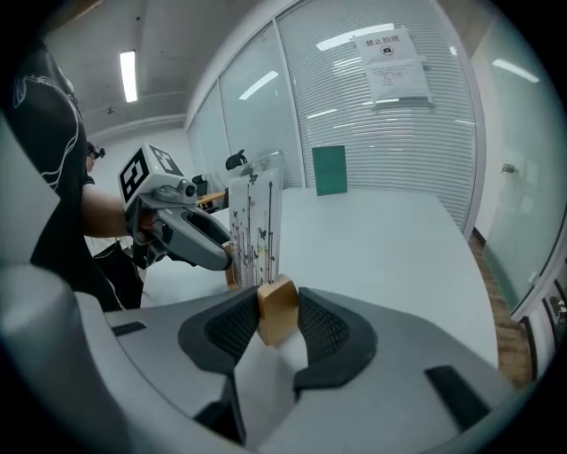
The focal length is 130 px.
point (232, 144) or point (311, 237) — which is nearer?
point (311, 237)

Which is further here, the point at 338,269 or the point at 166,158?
the point at 338,269

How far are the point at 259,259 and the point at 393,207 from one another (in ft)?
1.70

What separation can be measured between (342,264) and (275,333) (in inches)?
6.66

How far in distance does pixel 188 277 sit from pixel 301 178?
1002 mm

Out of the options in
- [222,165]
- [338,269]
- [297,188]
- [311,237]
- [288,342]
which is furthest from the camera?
[222,165]

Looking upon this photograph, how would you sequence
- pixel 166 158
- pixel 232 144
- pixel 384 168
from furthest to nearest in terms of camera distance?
pixel 232 144 → pixel 384 168 → pixel 166 158

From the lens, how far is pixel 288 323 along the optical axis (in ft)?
0.37

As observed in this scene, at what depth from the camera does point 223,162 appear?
180.8 centimetres

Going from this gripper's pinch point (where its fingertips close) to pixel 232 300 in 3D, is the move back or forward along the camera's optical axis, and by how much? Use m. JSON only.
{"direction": "back", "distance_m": 0.018}

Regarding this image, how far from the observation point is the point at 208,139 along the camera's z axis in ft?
6.18

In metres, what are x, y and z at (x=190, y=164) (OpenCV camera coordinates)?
(-2.336, -1.511, 2.889)

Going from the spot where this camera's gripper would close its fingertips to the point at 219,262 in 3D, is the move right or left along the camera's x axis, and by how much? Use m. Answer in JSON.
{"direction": "left", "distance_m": 0.060}

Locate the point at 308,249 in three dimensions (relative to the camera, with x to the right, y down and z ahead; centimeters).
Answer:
(6.2, 5.9, 29.2)

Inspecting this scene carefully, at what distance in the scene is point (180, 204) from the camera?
0.16 meters

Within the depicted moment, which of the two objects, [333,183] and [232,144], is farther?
[232,144]

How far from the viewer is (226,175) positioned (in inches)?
74.31

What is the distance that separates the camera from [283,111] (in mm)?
877

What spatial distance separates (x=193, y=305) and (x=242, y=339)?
0.05 meters

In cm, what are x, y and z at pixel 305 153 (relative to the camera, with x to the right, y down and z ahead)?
(18.2, -52.4, 93.5)

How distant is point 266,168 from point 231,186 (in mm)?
46

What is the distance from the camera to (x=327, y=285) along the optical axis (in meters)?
0.19

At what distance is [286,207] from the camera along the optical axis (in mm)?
625

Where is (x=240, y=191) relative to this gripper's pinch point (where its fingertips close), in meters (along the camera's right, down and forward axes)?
(-0.031, -0.082, 0.013)

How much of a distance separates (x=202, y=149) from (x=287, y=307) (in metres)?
3.00

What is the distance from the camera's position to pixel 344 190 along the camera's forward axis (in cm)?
70.3

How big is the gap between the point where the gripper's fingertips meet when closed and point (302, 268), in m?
0.15
